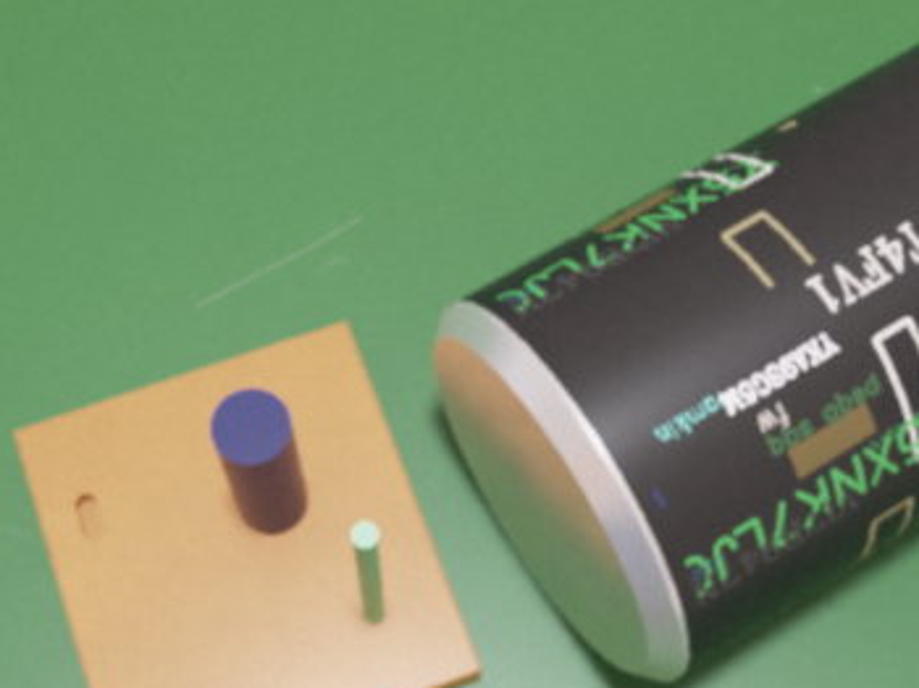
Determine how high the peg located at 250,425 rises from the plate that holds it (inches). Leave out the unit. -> 1.6
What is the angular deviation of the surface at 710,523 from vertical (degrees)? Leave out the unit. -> 51
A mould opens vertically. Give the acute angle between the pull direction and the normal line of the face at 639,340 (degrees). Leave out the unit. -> 8
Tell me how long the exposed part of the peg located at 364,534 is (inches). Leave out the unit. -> 2.0
